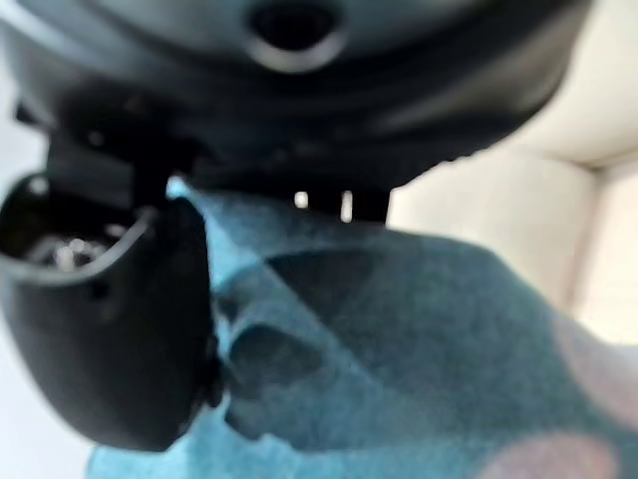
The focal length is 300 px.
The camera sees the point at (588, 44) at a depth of 15 in.
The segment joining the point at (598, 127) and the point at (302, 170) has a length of 19 in.
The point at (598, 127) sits 15 in from the camera.
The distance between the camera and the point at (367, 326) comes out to 4 in.
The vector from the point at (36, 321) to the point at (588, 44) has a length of 23 in.
